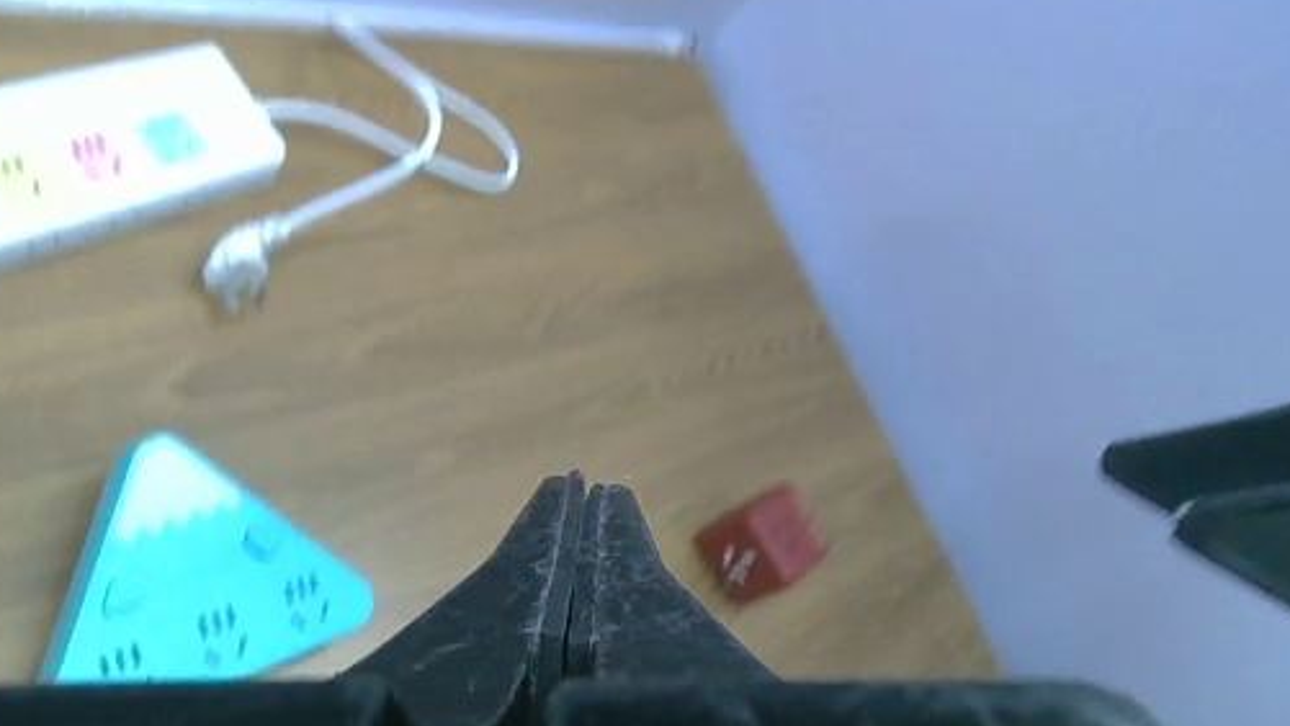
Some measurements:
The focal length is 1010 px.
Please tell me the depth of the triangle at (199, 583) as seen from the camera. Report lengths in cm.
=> Around 44.1 cm.
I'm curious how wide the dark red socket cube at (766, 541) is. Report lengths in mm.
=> Around 74 mm.
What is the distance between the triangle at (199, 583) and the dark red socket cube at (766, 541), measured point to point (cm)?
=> Around 33.9 cm.
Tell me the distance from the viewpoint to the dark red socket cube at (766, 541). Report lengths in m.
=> Around 0.638 m.
